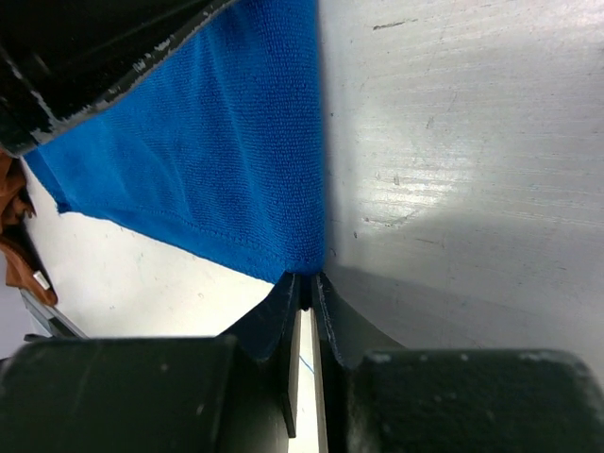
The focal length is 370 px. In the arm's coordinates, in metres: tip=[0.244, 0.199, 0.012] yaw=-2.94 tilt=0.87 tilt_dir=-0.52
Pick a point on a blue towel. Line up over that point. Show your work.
Blue towel: at (204, 162)
Going straight down, the gripper lands at: (314, 272)
Gap right in the image ≈ -0.055 m
Gap up in the image ≈ 0.041 m
Image right, in the arm's axes = (cos(yaw), sin(yaw)) = (cos(-2.94), sin(-2.94)) = (-0.980, -0.200)
Image up, in the arm's axes = (-sin(yaw), cos(yaw)) = (0.200, -0.980)
Move = gap right × image right + gap up × image up = -0.055 × (-0.980, -0.200) + 0.041 × (0.200, -0.980) = (0.062, -0.029) m
Goal = tip + move = (0.244, 0.199) + (0.062, -0.029) = (0.306, 0.170) m
Length of the move = √(0.062² + (-0.029)²) = 0.068 m
Already lined up (within 0.02 m)? 0.068 ≥ 0.02, so no
